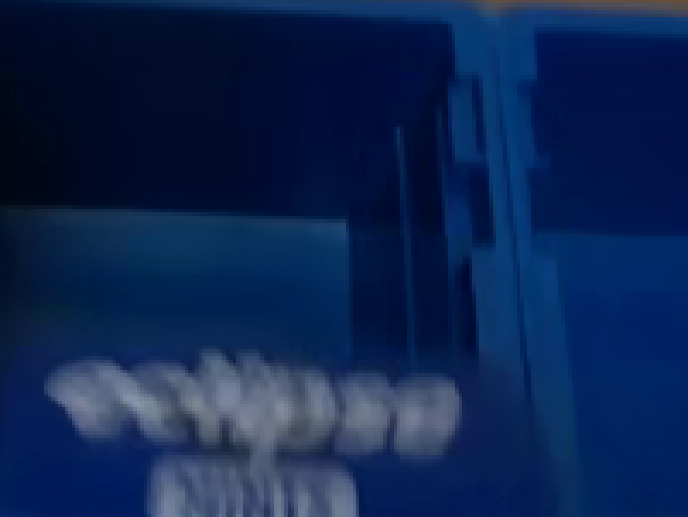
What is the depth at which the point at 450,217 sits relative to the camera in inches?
7.30

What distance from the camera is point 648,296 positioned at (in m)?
0.26

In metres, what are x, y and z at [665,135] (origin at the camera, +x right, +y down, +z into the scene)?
(0.062, -0.024, 0.226)

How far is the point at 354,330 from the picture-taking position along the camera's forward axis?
0.804ft

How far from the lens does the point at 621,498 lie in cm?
24.6

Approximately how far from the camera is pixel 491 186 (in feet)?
0.58

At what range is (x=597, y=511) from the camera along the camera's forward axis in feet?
0.80

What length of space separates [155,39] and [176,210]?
0.07m

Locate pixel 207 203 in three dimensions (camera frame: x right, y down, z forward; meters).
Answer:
(-0.031, -0.012, 0.246)

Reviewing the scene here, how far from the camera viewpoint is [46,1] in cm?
17.9

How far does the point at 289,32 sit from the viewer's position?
19.0 centimetres

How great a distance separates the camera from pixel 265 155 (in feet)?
0.75

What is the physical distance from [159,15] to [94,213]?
73 millimetres

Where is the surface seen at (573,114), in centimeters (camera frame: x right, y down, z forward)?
(4.3, -2.7, 21.6)

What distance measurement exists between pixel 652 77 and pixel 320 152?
6.4 cm
